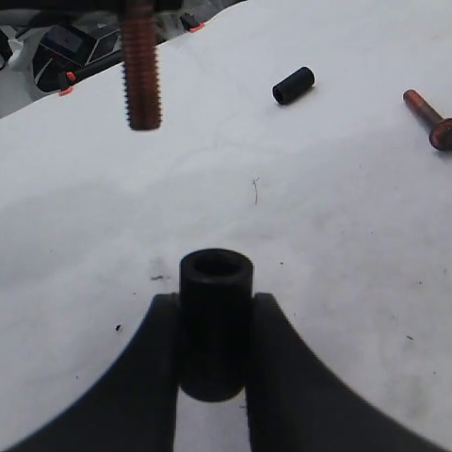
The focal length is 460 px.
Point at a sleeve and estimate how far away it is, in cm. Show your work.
Position in the image: (216, 301)
Opposite edges: (216, 249), (216, 401)
Size in pixels = 401 - 249 = 152 px
Real size ≈ 3.6 cm
Distance = focal length · real size / size in pixels = 460 · 3.6 / 152 = 10.9 cm
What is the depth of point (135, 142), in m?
0.428
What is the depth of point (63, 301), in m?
0.290
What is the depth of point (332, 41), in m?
0.453
